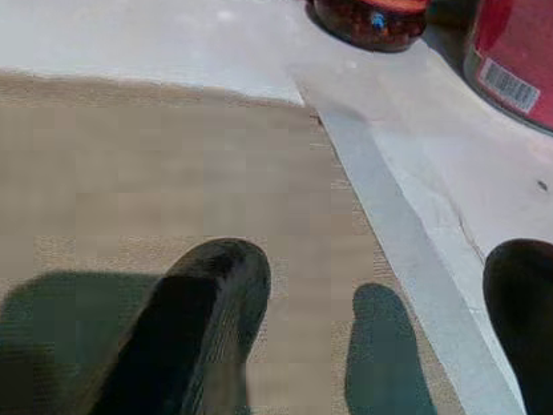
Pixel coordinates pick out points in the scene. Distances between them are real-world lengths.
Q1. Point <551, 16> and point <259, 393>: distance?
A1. Approximately 20.8 centimetres

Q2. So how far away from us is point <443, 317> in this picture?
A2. Approximately 15.2 centimetres

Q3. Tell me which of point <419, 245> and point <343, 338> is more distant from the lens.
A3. Point <419, 245>

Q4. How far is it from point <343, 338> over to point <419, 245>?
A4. Approximately 5.0 centimetres

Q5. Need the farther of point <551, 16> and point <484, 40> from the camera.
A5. Point <484, 40>

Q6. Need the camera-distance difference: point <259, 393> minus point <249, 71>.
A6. Approximately -11.2 centimetres

